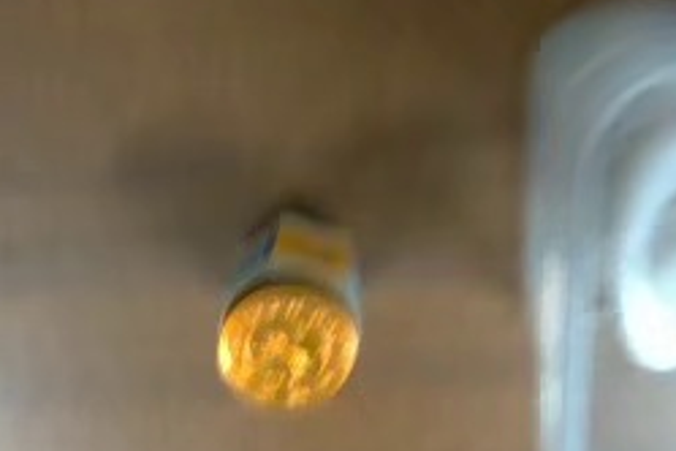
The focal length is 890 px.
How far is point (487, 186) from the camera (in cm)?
28.4
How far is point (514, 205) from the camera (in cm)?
28.6
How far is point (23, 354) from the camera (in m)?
0.31
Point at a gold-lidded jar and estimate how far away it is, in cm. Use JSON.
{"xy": [291, 316], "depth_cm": 24.3}
